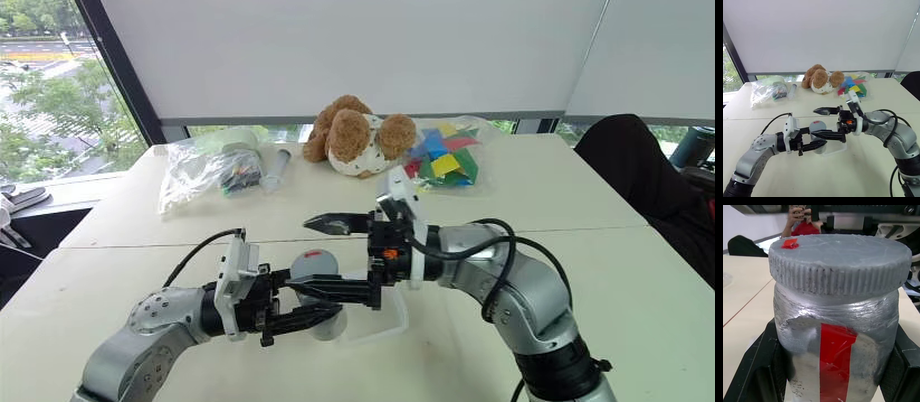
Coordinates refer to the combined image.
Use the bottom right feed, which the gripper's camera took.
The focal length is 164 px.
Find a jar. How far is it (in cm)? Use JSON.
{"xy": [837, 345], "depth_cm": 5.6}
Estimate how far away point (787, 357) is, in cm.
6.7
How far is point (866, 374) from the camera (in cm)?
6.3
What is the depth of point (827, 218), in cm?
9.2
